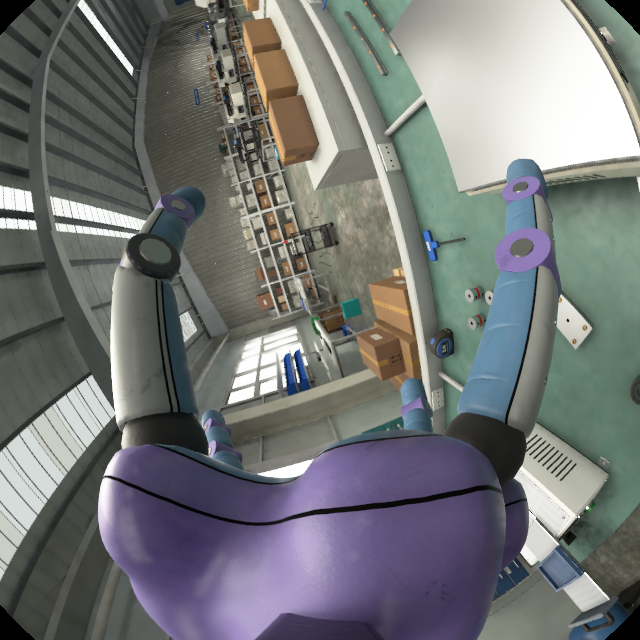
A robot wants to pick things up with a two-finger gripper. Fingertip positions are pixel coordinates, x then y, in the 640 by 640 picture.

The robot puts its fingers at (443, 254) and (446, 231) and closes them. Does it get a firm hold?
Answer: Yes

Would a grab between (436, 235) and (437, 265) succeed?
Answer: Yes

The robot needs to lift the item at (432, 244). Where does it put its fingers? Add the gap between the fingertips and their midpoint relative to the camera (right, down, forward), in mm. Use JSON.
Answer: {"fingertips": [[438, 233], [440, 255]], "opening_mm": 56, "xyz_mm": [290, -182, 562]}

